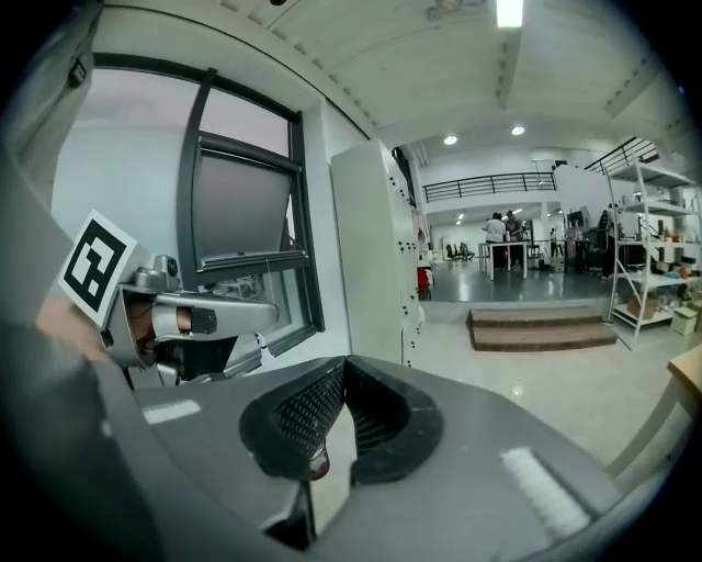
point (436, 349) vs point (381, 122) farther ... point (381, 122)
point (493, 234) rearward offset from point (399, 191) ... 1.91 metres
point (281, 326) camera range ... 1.28 metres
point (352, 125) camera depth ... 1.58 metres
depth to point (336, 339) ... 1.28 metres
